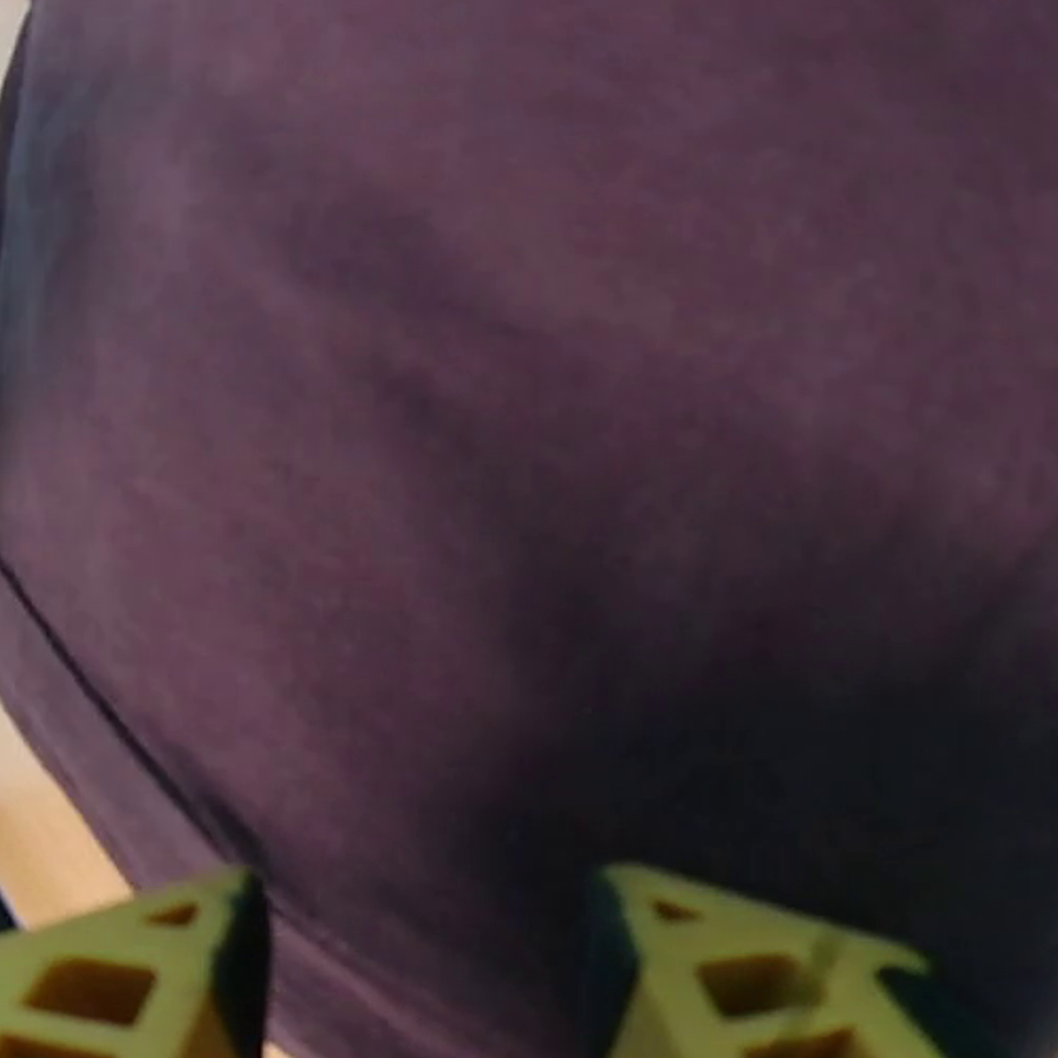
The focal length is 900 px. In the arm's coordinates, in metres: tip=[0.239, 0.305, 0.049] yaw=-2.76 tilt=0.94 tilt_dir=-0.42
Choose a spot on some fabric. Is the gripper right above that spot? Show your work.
Fabric: at (607, 291)
Spot straight below the gripper: (566, 859)
Gap right in the image ≈ 0.013 m
Gap up in the image ≈ 0.069 m
Image right, in the arm's axes = (cos(yaw), sin(yaw)) = (cos(-2.76), sin(-2.76)) = (-0.928, -0.372)
Image up, in the arm's axes = (-sin(yaw), cos(yaw)) = (0.372, -0.928)
Move = gap right · image right + gap up · image up = 0.013 · (-0.928, -0.372) + 0.069 · (0.372, -0.928) = (0.014, -0.069) m
Target = tip + move = (0.239, 0.305) + (0.014, -0.069) = (0.253, 0.236) m
Distance to move = √(0.014² + (-0.069)²) = 0.070 m
Lined up (within 0.02 m)? 0.070 ≥ 0.02, so no
